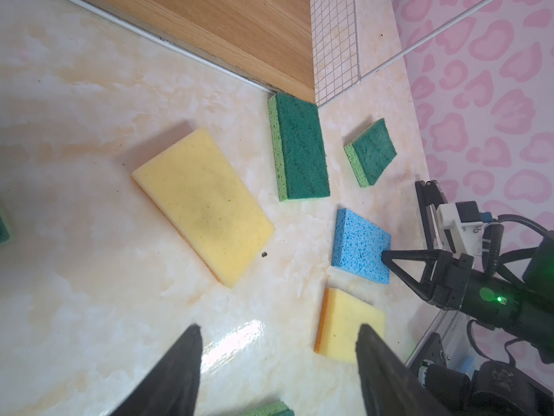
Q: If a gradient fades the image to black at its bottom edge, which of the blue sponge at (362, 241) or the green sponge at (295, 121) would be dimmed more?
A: The blue sponge
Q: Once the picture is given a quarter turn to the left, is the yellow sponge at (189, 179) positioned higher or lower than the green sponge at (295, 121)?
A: Lower
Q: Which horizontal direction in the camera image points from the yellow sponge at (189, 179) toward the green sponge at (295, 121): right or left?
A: Right
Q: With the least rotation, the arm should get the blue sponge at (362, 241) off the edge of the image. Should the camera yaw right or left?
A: Left
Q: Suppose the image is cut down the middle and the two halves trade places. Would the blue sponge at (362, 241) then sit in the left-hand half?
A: Yes
